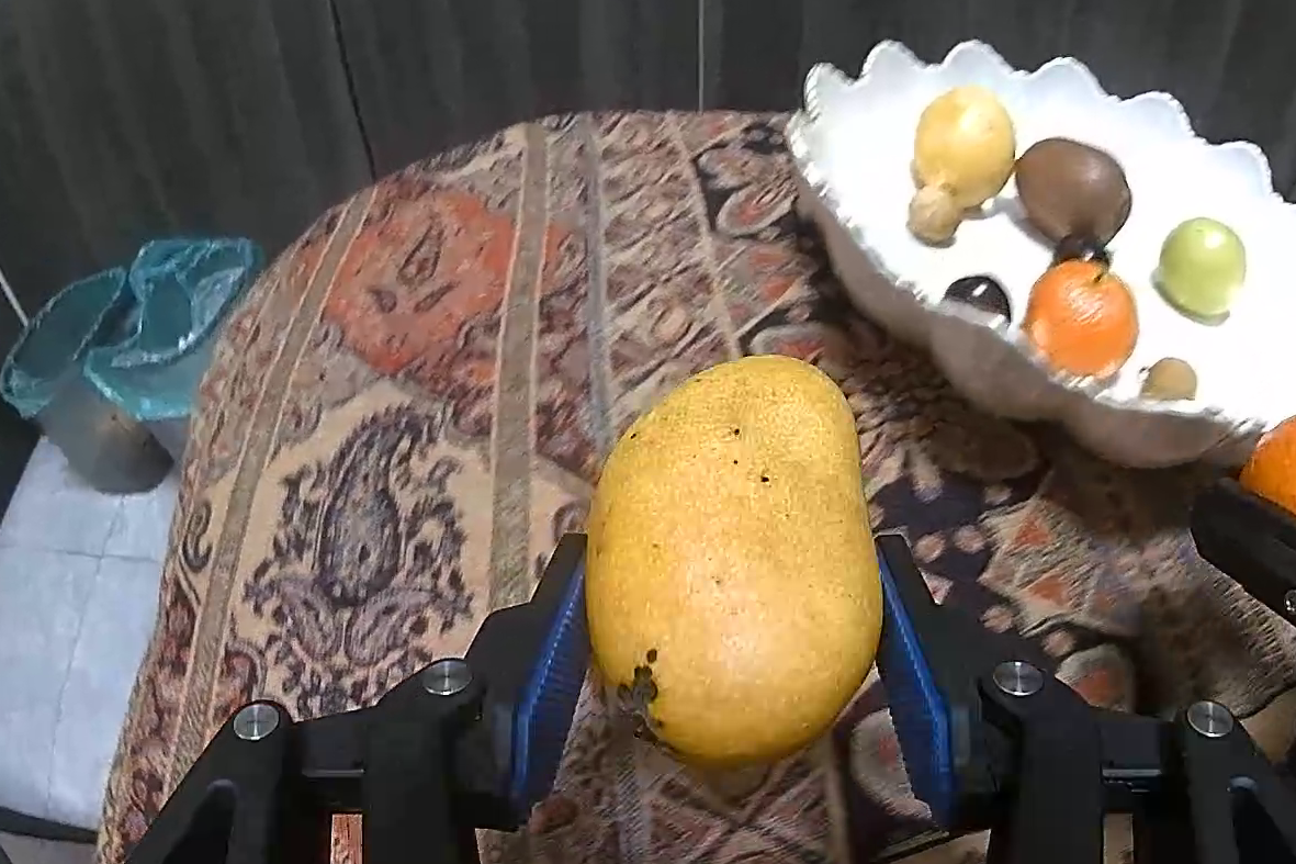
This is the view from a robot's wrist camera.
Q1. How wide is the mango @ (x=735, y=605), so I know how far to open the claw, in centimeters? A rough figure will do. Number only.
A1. 4

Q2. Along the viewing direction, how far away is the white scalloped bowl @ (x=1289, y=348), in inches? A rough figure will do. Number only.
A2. 9

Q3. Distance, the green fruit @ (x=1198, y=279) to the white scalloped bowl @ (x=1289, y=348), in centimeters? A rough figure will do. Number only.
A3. 6

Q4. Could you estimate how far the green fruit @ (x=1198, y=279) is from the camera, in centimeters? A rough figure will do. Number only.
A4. 25

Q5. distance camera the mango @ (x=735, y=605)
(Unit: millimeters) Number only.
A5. 85

